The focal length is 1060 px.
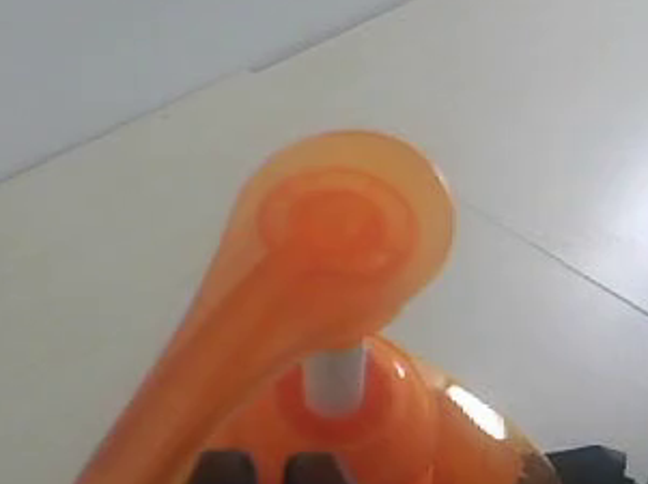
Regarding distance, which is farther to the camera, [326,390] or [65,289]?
[65,289]

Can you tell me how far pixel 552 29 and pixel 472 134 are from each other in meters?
0.245

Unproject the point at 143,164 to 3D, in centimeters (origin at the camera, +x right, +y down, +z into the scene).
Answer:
(-10.6, -4.5, 61.7)

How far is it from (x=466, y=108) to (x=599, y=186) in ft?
0.369

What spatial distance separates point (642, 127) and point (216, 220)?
1.358ft

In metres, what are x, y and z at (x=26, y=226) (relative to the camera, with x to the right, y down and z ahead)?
(-0.154, -0.008, 0.544)

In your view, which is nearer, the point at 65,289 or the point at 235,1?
the point at 65,289

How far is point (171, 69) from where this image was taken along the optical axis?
645 mm

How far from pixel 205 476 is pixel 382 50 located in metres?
0.745

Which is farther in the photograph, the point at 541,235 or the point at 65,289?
the point at 541,235

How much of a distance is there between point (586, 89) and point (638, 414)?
382mm

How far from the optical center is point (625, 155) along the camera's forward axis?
2.647 feet

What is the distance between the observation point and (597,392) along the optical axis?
0.578 metres

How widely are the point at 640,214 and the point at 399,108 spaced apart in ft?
0.600

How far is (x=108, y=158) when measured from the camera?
0.613 meters

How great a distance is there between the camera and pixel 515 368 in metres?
0.572

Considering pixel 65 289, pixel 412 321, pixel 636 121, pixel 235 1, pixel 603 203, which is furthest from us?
pixel 636 121

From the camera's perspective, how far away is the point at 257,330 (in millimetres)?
135

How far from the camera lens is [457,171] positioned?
0.718 metres

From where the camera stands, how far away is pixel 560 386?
572mm

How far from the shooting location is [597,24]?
1.002 meters

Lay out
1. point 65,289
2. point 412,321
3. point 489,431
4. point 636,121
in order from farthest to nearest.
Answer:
point 636,121 → point 412,321 → point 65,289 → point 489,431

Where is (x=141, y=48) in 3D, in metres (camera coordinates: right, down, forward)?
(-0.104, -0.110, 0.604)
